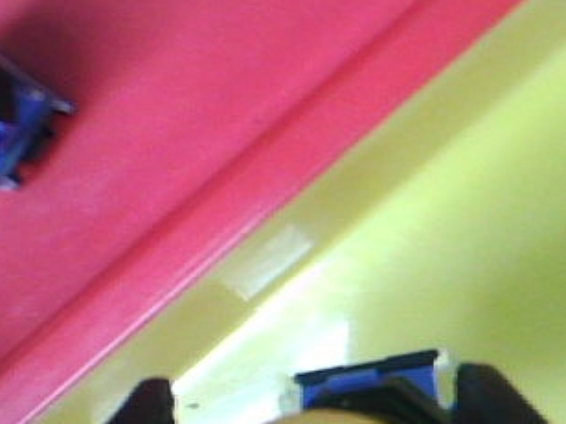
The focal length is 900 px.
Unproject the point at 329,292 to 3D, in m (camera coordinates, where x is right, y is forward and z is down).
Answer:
(0.013, 0.244, 0.022)

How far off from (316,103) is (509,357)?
8.2cm

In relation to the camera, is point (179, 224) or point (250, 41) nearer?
point (179, 224)

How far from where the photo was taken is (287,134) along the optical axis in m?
0.222

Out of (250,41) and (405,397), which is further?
(250,41)

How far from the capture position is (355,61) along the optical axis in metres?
0.225

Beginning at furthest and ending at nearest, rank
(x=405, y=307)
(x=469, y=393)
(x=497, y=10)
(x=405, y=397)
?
(x=405, y=307)
(x=497, y=10)
(x=405, y=397)
(x=469, y=393)

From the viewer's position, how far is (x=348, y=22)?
249 millimetres

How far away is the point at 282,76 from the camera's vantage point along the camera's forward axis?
25.1 cm

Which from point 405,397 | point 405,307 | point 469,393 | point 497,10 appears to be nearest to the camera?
point 469,393

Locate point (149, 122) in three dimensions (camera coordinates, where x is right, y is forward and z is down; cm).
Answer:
(-3.8, 25.7, -2.6)

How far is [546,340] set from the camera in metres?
0.232

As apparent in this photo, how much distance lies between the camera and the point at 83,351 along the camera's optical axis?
0.223m

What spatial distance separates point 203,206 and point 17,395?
0.064 m

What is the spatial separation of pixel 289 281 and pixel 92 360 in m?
0.056

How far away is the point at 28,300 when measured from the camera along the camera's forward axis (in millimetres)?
260

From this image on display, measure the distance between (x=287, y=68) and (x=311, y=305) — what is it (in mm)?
66

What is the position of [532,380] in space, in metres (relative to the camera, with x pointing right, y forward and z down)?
(0.064, 0.231, 0.043)

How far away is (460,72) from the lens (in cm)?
22.7

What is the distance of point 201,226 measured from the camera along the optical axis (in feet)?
0.733

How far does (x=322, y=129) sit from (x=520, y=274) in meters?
0.065

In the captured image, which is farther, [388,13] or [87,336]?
[388,13]

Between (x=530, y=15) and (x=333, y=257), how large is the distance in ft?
0.266
